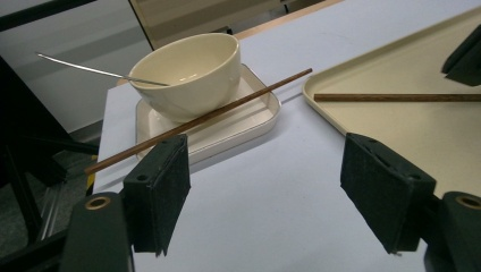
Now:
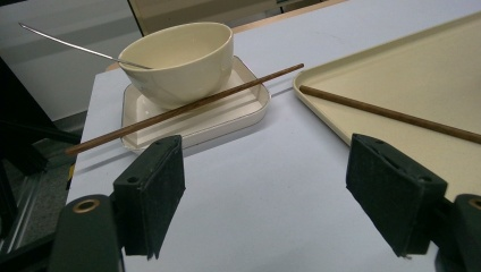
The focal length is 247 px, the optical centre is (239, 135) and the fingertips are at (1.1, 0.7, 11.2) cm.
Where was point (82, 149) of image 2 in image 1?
[100, 167]
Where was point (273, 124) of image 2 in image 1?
[285, 132]
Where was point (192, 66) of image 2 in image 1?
[201, 80]
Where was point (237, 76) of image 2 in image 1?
[246, 84]
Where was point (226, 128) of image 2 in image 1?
[238, 139]
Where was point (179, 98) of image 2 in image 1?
[190, 111]
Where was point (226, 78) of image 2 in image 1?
[235, 88]
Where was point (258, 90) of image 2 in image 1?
[267, 98]
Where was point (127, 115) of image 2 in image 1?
[141, 130]
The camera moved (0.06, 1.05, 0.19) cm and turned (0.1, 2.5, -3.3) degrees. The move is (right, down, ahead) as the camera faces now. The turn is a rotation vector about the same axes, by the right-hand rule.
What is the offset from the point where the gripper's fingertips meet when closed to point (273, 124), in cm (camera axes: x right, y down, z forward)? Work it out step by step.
Same point in image 1: (285, 132)
Lens distortion: small
With the camera's turn undone = (285, 132) rotated by (-0.1, -2.5, 3.3) degrees = (274, 135)
Shift in y = 135 - 124 = 11 px
Pixels from centre = 135 - 135 = 0 px
Depth = (focal length * move down - pixels from centre * move ahead) / shift = (247 * 1.05 - 0 * 0.19) / 11 = (259.35 - 0) / 11 = 259.35 / 11 = 23.6 cm
Right of the camera = (x - centre x) * depth / focal length = (273 - 239) * 23.6 / 247 = 3.2 cm
Down from the camera = (y - centre y) * depth / focal length = (124 - 135) * 23.6 / 247 = -1.1 cm
Offset = (right, down, depth) - fingertips = (3.2, -1.1, 23.6) - (1.1, 0.7, 11.2) = (2.1, -1.8, 12.4) cm
Between the fingers? no
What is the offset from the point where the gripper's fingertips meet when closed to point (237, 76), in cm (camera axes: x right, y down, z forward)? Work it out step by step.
Same point in image 1: (246, 84)
Lens distortion: small
With the camera's turn undone = (246, 84) rotated by (-0.1, -2.5, 3.3) degrees = (238, 85)
Shift in y = 85 - 76 = 9 px, too small to triangulate
Depth by eye ≈ 31.2 cm
Right of the camera = (x - centre x) * depth / focal length = (237 - 239) * 31.2 / 247 = -0.3 cm
Down from the camera = (y - centre y) * depth / focal length = (76 - 135) * 31.2 / 247 = -7.5 cm
Offset = (right, down, depth) - fingertips = (-0.3, -7.5, 31.2) - (1.1, 0.7, 11.2) = (-1.4, -8.2, 20.0) cm
Between the fingers? no
